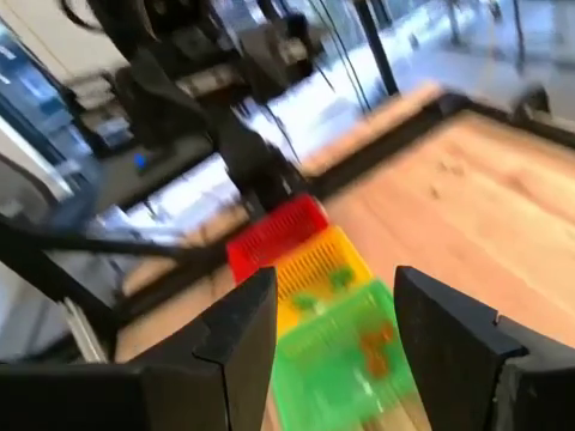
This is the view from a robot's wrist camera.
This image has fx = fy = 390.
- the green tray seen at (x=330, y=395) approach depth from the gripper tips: 221 millimetres
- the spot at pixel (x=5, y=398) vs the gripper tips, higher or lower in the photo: Lower
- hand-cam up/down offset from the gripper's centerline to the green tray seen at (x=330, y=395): Down: 269 millimetres
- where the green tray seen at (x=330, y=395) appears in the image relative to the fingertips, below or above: Below
